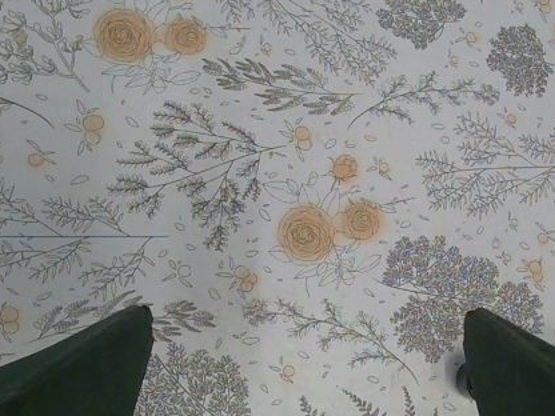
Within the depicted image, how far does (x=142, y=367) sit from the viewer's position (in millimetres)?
144

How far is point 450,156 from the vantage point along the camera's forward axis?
0.39 metres

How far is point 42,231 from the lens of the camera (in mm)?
333

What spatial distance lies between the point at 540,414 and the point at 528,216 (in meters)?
0.33

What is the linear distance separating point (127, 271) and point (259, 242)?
8.6 centimetres

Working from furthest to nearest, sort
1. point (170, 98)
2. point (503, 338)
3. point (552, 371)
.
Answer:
point (170, 98), point (503, 338), point (552, 371)

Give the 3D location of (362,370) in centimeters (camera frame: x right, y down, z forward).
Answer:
(5.7, 11.0, 34.1)

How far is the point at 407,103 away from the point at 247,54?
122 millimetres

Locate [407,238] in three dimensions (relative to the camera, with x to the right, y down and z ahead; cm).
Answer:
(9.3, 2.2, 36.6)

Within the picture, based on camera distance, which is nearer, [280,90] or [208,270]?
[208,270]

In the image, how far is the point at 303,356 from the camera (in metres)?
0.34

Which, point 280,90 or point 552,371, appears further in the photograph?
point 280,90

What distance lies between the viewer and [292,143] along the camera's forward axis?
36.9cm

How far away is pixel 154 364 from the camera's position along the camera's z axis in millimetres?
323

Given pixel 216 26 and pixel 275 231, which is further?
pixel 216 26

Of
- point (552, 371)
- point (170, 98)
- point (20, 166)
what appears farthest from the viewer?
point (170, 98)

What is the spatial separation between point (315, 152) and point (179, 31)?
12.6 centimetres

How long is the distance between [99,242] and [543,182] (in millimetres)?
328

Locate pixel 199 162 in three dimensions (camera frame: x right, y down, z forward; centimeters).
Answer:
(-5.2, -3.0, 35.7)

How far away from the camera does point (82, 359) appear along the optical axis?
0.11 metres

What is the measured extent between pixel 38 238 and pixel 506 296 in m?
0.32

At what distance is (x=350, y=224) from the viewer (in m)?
0.36

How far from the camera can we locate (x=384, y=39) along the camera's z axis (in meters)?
0.40
